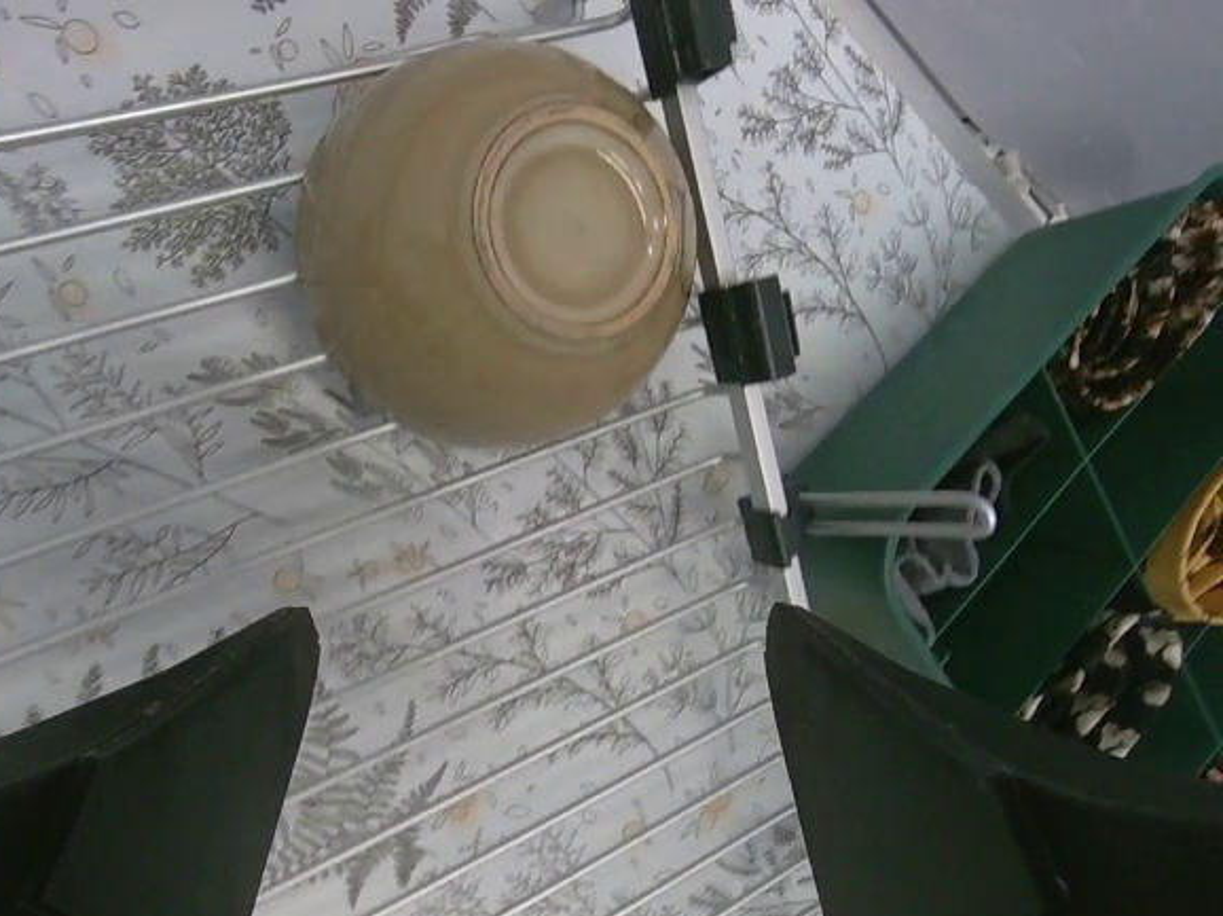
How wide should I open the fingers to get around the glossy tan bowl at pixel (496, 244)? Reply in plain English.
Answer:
Roughly 9.6 cm.
